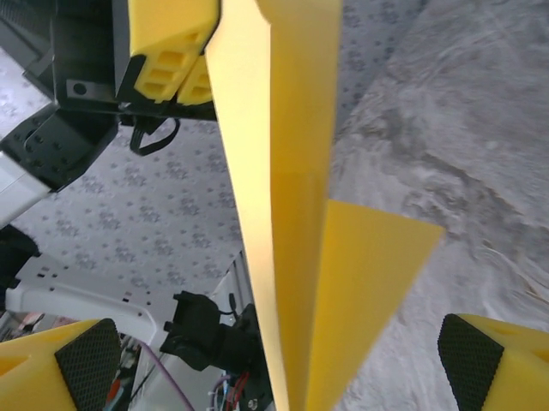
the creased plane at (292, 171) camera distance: 9 centimetres
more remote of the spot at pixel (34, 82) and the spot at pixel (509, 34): the spot at pixel (509, 34)
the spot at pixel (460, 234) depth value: 32 centimetres
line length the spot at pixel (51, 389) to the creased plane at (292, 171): 7 centimetres
